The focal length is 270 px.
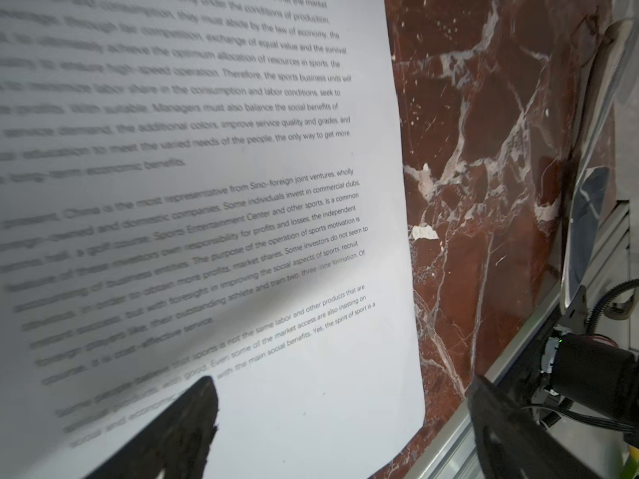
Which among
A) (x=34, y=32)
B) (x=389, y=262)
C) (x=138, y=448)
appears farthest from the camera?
(x=389, y=262)

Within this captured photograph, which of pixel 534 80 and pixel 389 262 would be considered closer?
pixel 389 262

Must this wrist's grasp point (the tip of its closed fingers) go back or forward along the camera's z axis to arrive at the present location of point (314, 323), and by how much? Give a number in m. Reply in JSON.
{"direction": "forward", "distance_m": 0.053}

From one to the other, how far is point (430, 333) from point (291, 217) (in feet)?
0.445

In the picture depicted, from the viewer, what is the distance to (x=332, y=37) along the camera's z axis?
13.6cm

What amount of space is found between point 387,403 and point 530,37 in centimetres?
31.2

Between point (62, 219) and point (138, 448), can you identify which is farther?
point (62, 219)

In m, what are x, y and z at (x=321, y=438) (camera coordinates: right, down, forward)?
(0.002, 0.108, 0.156)

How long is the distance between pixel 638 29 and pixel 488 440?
1.370 feet

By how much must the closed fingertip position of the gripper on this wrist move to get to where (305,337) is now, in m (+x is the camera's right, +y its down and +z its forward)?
(-0.014, -0.002, 0.051)

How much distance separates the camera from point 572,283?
0.882 feet

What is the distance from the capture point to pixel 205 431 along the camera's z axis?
91mm

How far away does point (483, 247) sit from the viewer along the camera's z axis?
0.217 m

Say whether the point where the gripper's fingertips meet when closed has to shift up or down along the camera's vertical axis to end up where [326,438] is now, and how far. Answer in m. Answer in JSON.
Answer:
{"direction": "down", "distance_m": 0.058}

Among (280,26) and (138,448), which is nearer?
(138,448)

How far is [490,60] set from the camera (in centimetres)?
19.9

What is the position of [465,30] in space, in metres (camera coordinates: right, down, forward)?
(0.105, -0.140, 0.183)

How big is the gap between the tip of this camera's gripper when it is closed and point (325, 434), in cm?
8.4

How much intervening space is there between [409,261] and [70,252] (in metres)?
0.164

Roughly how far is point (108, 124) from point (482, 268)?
25.1 cm

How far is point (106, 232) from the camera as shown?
0.104m

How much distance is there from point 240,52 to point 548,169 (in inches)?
12.10

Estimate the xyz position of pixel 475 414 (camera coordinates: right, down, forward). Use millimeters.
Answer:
(52, 54, 85)

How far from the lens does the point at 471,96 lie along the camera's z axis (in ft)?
0.632

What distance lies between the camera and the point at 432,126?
17.6 cm

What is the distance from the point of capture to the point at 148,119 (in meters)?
0.106

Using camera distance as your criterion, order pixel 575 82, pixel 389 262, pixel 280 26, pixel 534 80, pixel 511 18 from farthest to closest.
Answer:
pixel 575 82, pixel 534 80, pixel 511 18, pixel 389 262, pixel 280 26
